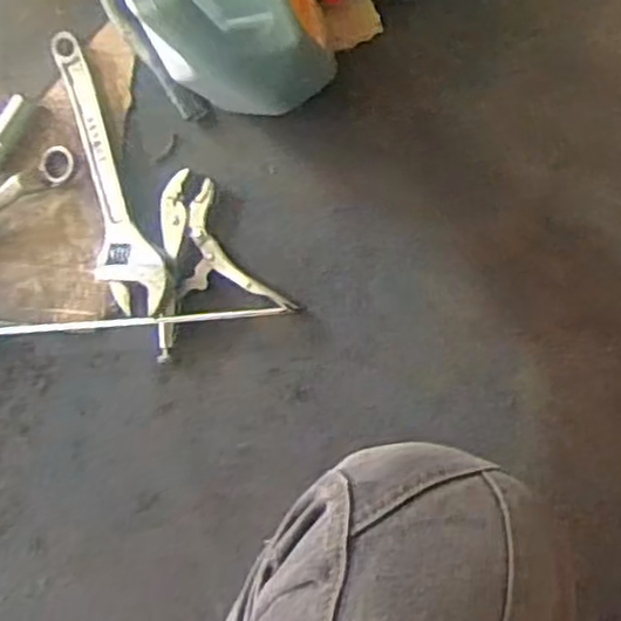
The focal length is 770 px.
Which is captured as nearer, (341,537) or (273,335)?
(341,537)

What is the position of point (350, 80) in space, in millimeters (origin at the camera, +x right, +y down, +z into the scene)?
(38, -226, 741)

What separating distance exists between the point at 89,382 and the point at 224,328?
0.141 metres

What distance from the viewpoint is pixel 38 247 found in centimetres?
82.3

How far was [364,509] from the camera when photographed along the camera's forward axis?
1.153ft

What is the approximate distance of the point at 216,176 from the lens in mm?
780

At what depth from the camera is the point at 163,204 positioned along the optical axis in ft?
2.564

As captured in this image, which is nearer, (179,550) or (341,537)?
(341,537)

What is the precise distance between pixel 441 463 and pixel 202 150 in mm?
506

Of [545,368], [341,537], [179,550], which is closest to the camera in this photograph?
[341,537]

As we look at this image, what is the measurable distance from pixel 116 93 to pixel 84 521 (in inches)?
16.54

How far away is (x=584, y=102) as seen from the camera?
678 mm

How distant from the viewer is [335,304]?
0.751 meters

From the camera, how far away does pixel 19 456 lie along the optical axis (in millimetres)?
866

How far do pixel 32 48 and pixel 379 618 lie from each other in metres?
0.684

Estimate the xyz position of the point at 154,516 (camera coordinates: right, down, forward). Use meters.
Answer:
(-0.141, 0.192, 0.854)

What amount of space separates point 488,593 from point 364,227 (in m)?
0.462

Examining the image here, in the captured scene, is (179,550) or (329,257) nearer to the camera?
(329,257)

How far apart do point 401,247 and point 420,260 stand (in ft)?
0.072

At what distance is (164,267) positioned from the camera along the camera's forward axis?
0.780m

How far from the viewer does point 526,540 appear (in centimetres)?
33.3

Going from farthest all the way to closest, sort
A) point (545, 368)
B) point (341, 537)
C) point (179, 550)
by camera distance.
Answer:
point (179, 550)
point (545, 368)
point (341, 537)

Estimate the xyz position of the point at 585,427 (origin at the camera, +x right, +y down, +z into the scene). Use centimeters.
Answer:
(25.4, 10.8, 70.5)
